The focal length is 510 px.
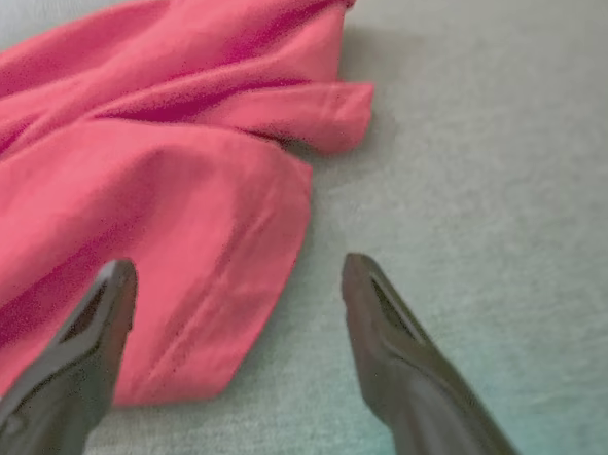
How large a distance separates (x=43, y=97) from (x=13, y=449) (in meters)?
0.170

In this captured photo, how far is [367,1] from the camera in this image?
29.1 cm

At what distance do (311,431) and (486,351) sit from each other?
50mm

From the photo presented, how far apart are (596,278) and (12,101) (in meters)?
0.215

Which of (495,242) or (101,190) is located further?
(495,242)

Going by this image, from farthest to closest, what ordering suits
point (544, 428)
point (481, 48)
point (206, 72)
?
point (481, 48) > point (206, 72) > point (544, 428)

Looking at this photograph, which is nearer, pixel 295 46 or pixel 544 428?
pixel 544 428

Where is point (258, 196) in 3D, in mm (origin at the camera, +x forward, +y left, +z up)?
(147, 13, 9)

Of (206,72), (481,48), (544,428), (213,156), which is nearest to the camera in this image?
(544,428)

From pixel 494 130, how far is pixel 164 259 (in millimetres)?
128

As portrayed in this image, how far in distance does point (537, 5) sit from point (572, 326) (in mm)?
182

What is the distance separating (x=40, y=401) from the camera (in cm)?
6.6

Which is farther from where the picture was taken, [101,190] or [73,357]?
[101,190]

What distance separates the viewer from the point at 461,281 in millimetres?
152

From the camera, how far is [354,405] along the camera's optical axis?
13.1cm

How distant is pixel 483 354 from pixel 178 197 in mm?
92

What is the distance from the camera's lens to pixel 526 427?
0.413ft

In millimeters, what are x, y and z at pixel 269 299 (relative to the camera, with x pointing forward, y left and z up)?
(143, 10, -20)

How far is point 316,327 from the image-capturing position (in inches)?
5.75

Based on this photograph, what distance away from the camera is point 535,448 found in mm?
123

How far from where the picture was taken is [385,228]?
168 millimetres

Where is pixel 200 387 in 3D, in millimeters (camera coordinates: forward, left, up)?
(129, 27, -42)

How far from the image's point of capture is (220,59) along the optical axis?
19.3 centimetres
